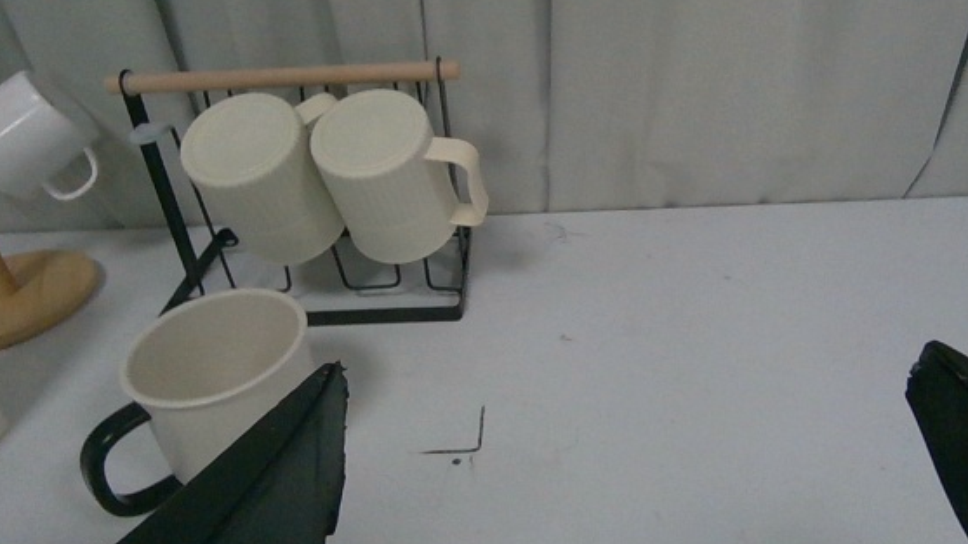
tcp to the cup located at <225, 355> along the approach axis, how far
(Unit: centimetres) ~24.3 cm
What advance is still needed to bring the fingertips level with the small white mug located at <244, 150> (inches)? ~12.2 in
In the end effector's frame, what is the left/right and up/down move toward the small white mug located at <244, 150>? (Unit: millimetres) 194 mm to the left, 110 mm down
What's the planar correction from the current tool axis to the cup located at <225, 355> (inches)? 8.0 in to the left, 8.5 in down
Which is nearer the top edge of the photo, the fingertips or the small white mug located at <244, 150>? the small white mug located at <244, 150>
